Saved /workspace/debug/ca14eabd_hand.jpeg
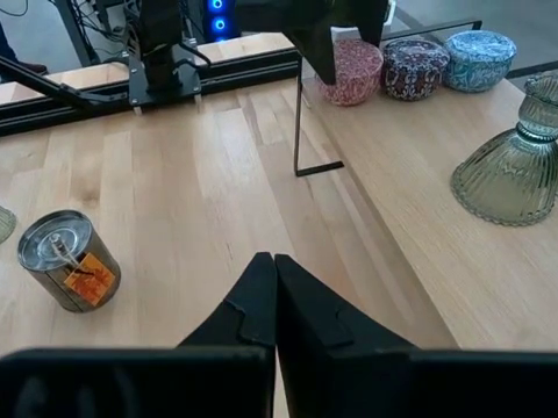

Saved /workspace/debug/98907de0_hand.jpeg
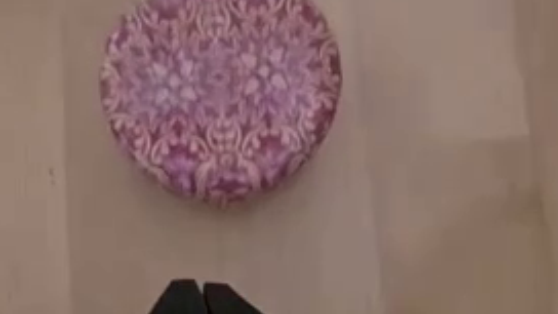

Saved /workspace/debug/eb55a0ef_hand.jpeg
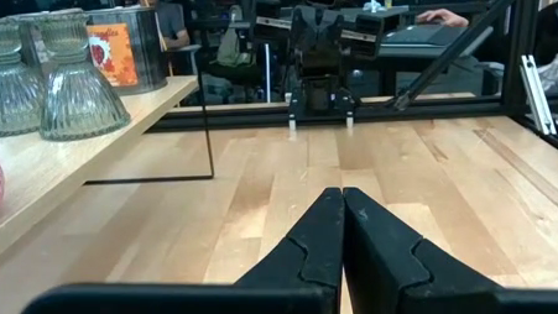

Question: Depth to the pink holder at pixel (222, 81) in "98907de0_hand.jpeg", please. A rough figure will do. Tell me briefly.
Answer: I'd say 172 millimeters.

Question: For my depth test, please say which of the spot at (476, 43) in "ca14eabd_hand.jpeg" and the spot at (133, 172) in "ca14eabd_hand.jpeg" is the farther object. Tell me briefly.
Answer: The spot at (133, 172) in "ca14eabd_hand.jpeg".

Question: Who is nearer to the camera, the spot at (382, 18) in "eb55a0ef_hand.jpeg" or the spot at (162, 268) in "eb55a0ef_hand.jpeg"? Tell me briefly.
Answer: The spot at (162, 268) in "eb55a0ef_hand.jpeg" is nearer the lens.

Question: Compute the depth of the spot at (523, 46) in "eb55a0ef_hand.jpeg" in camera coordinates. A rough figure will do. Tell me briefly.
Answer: Roughly 672 millimeters.

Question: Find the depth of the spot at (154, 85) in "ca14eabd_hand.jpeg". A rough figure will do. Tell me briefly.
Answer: 630 millimeters.

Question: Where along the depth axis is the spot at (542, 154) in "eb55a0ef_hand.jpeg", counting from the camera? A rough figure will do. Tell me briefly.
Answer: About 563 millimeters.

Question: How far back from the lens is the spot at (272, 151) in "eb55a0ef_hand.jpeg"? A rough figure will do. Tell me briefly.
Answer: 656 millimeters from the camera.

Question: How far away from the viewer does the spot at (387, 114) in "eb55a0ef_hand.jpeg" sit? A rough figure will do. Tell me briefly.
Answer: The spot at (387, 114) in "eb55a0ef_hand.jpeg" sits about 748 millimeters away.

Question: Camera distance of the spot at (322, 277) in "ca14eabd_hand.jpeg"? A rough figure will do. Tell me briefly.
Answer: 426 millimeters or so.

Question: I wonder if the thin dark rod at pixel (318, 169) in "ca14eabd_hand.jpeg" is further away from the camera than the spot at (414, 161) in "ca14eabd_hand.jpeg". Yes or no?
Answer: Yes

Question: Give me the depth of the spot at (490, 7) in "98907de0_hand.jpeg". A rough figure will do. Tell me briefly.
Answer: It's about 221 millimeters away.

